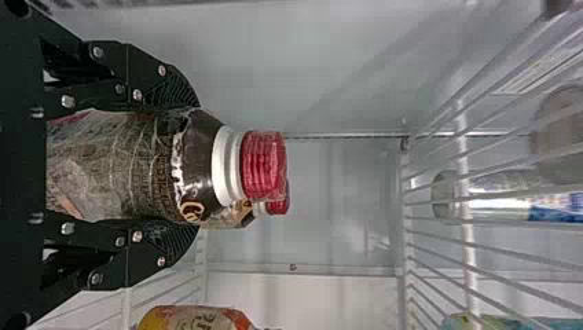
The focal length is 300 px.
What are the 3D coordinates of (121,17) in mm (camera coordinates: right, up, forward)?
(-98, 83, 166)

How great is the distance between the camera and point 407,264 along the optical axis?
0.380 meters

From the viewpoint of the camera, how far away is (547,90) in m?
0.151

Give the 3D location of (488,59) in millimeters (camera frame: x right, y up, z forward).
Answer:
(137, 74, 211)

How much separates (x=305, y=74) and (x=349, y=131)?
172 millimetres

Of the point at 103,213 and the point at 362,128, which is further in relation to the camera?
the point at 362,128

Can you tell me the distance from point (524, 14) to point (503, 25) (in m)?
0.011

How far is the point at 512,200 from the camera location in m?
0.251

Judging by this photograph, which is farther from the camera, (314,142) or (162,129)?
(314,142)

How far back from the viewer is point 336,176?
17.14 inches

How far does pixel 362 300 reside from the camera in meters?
0.393

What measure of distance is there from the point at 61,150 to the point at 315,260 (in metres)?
0.346

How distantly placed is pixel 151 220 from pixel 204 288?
31.3 centimetres

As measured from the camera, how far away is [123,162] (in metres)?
0.133

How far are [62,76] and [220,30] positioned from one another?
0.093 m

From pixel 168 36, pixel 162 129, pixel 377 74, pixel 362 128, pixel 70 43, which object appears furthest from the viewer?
pixel 362 128

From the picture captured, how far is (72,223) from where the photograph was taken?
0.091 meters

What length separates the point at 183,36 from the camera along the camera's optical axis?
18.6 cm

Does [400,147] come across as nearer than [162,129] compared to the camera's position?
No

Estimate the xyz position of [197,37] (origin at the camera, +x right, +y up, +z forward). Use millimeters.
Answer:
(-62, 79, 187)

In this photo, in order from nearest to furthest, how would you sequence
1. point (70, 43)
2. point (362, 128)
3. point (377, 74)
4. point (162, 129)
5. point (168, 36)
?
point (70, 43) < point (162, 129) < point (168, 36) < point (377, 74) < point (362, 128)

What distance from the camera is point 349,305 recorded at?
39.3 centimetres

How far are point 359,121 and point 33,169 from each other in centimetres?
31.8
